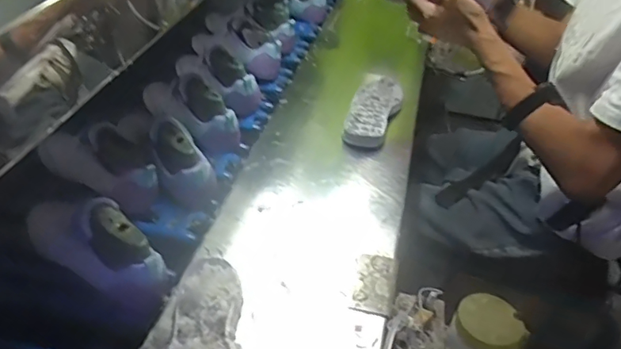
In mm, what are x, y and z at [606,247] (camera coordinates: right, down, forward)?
(450, 110, 762)

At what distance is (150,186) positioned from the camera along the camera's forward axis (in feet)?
2.249

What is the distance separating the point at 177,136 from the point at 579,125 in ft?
1.725

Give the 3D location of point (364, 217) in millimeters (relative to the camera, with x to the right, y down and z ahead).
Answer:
(73, 58, 677)

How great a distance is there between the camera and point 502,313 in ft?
1.910

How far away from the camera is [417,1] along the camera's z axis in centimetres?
73.2

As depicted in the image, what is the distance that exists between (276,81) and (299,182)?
13.42 inches

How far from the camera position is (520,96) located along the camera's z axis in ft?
2.233

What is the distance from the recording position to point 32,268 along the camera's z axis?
649 millimetres

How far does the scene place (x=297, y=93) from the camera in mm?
864

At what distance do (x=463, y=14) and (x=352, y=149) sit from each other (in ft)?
0.817

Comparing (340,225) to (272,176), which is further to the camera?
(272,176)

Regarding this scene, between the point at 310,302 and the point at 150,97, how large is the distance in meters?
0.499

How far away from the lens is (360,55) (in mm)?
1412

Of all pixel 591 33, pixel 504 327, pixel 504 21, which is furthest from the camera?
pixel 504 21

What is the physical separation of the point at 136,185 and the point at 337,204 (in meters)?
0.277

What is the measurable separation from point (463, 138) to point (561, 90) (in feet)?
1.074

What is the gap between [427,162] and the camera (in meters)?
1.061

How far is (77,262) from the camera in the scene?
0.585m

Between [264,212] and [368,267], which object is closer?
[368,267]

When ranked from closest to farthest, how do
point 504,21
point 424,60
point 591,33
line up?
point 591,33 < point 504,21 < point 424,60

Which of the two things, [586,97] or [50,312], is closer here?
[50,312]

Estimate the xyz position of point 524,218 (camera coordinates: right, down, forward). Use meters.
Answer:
(0.346, 0.071, 0.809)
